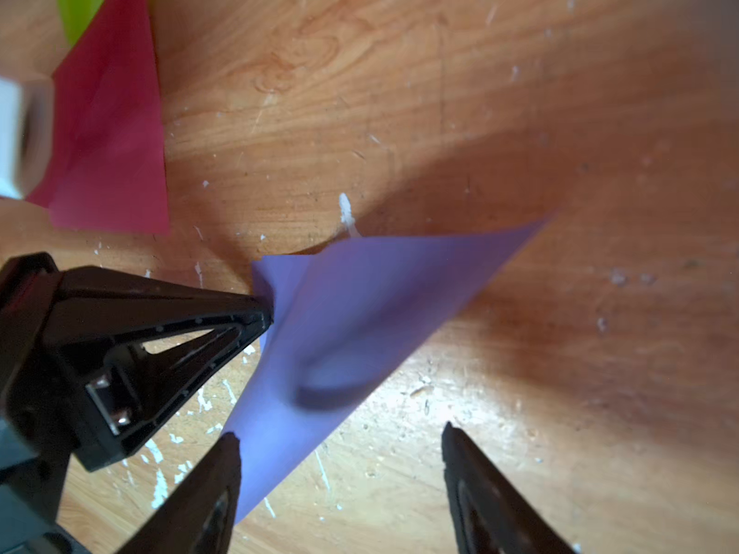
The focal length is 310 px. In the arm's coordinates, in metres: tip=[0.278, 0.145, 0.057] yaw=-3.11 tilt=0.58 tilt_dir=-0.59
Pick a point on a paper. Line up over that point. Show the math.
Paper: at (103, 187)
Where the gripper would land: (393, 383)
Offset right in the picture ~ -0.213 m
Offset up in the picture ~ 0.087 m
Picture right, in the arm's axes = (cos(yaw), sin(yaw)) = (cos(-3.11), sin(-3.11)) = (-1.000, -0.032)
Picture up, in the arm's axes = (-sin(yaw), cos(yaw)) = (0.032, -1.000)
Move = offset right * picture right + offset up * picture up = -0.213 * (-1.000, -0.032) + 0.087 * (0.032, -1.000) = (0.216, -0.080) m
Target = tip + move = (0.278, 0.145) + (0.216, -0.080) = (0.494, 0.065) m
Length of the move = sqrt(0.216**2 + (-0.080)**2) = 0.230 m
Lined up before the move (within 0.02 m)? 0.230 >= 0.02, so no
